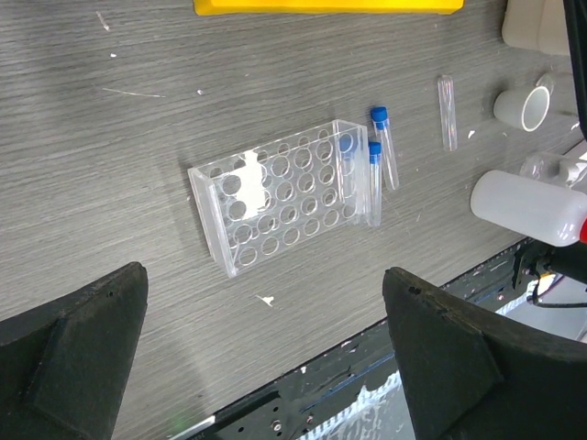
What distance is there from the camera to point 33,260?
234 millimetres

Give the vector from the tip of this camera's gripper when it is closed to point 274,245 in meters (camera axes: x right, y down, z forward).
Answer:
(-0.004, 0.002, 0.173)

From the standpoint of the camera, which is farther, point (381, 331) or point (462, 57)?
point (381, 331)

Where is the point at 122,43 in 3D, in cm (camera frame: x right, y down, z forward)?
(-9.8, -10.2, 22.2)

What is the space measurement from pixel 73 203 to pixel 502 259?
555 mm

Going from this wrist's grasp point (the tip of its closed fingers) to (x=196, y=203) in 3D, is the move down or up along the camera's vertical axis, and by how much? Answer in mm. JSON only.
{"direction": "up", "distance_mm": 31}

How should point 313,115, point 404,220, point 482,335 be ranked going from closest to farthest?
point 482,335 < point 313,115 < point 404,220

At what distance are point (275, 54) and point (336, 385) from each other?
0.36 metres

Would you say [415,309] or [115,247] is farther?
[115,247]

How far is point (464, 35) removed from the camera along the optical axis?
1.232 ft

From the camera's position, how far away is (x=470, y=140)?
1.439 feet

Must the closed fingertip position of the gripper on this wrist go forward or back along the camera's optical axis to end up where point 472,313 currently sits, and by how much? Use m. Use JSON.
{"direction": "back", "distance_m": 0.051}

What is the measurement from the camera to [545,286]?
27.12 inches

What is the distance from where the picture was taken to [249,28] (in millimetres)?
260

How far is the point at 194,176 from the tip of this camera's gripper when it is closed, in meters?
0.14

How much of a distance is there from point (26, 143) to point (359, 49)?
0.802 feet

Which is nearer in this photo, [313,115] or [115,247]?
[115,247]

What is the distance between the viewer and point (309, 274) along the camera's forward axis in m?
0.37

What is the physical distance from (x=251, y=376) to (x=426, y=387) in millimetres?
299

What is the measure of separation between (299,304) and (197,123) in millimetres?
200

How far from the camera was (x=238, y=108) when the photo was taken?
10.86 inches

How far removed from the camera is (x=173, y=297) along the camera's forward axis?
11.81 inches

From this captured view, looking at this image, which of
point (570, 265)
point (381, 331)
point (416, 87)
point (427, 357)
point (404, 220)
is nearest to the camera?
point (427, 357)

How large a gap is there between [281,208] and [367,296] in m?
0.17

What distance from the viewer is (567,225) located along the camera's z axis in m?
0.40

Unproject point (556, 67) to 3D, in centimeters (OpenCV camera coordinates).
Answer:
(30.8, -17.9, 48.1)

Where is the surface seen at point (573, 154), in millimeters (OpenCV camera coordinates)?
(386, -91, 567)
